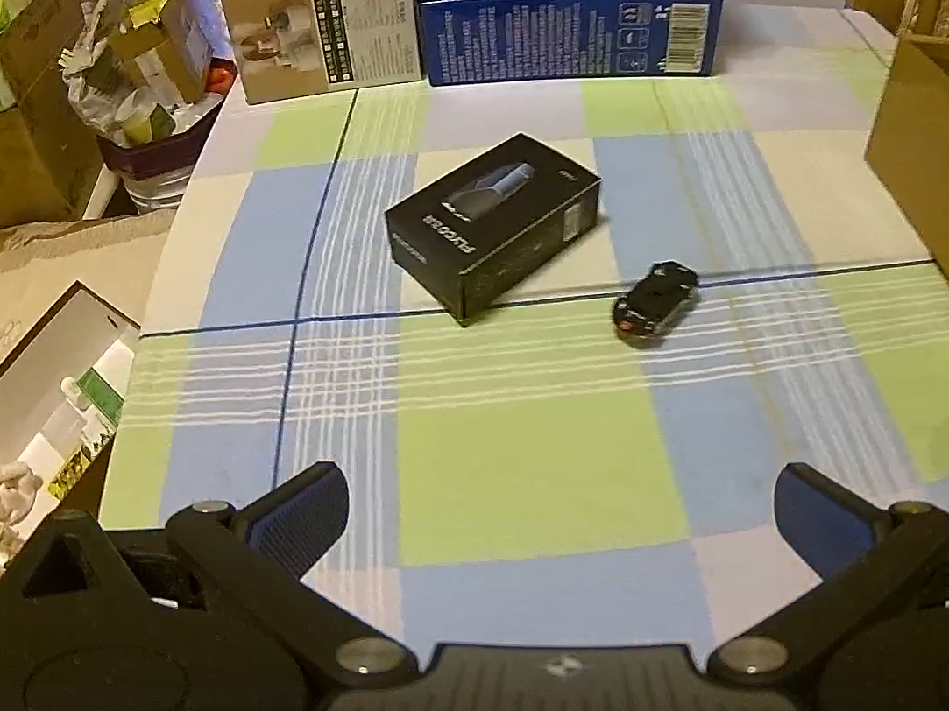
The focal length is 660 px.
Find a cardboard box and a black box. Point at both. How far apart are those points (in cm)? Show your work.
Cardboard box: pixel (320, 10), depth ≈ 52.6 cm
Black box: pixel (481, 227), depth ≈ 40.7 cm
Gap across the image ≈ 28.0 cm
Depth gap = 52.6 - 40.7 = 11.9 cm
Total distance = √(gap across the image² + depth gap²) = √(28.0² + 11.9²) = 30.4 cm
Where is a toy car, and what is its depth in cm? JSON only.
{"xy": [651, 306], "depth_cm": 40.7}
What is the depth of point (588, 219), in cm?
46.0
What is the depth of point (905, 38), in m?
0.443
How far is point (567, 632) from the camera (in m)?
0.287
